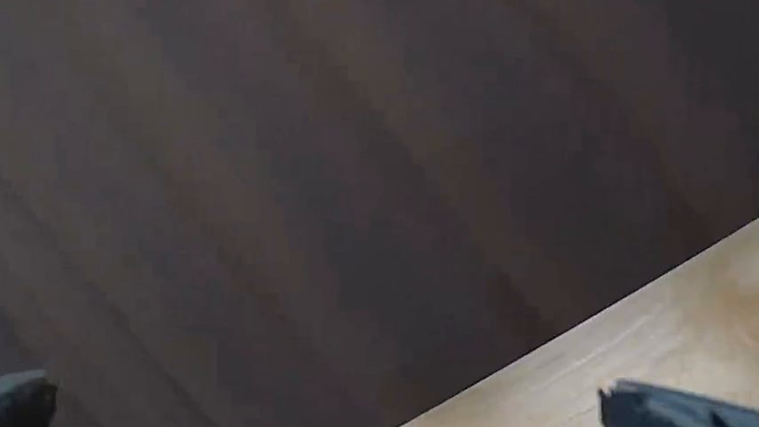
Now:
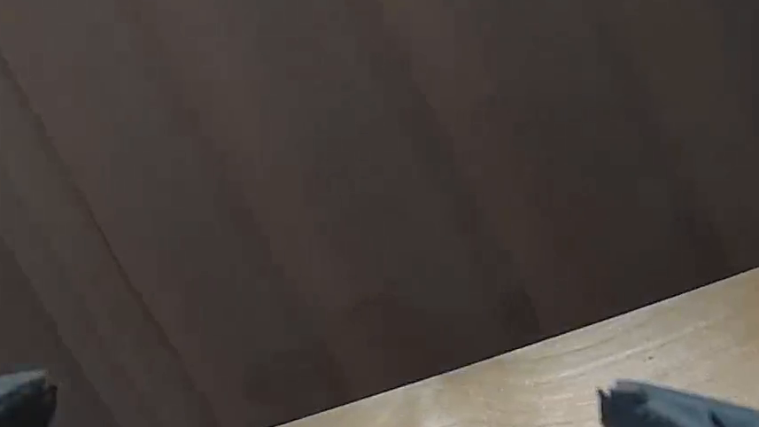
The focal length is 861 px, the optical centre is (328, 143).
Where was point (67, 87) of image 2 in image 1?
[70, 197]
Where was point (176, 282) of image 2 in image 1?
[205, 363]
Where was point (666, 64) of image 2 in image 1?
[620, 71]
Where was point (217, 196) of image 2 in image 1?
[227, 274]
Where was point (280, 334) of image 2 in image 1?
[313, 396]
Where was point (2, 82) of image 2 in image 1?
[8, 204]
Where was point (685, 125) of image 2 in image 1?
[651, 125]
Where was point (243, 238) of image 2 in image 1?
[259, 310]
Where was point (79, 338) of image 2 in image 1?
out of view
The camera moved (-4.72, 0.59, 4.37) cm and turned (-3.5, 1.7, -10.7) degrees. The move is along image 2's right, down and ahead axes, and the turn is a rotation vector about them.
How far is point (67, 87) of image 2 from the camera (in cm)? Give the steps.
In image 1: (70, 197)
Lens distortion: small
With the camera's turn undone = (70, 197) rotated by (3.5, -1.7, 10.7) degrees = (41, 93)
Parallax in x = 41 - 67 = -26 px
Pixels from centre = 41 - 328 = -287 px
Depth = (focal length * move right - pixels from centre * move ahead) / parallax = (861 * (-4.72) - (-287) * 4.37) / (-26) = (-4063.92 - (-1254.19)) / (-26) = -2809.73 / (-26) = 108.1 cm
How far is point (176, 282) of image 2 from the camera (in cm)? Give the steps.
In image 1: (205, 363)
Lens distortion: small
With the camera's turn undone = (205, 363) rotated by (3.5, -1.7, 10.7) degrees = (147, 280)
Parallax in x = 147 - 176 = -29 px
Pixels from centre = 147 - 328 = -181 px
Depth = (focal length * move right - pixels from centre * move ahead) / parallax = (861 * (-4.72) - (-181) * 4.37) / (-29) = (-4063.92 - (-790.97)) / (-29) = -3272.95 / (-29) = 112.9 cm
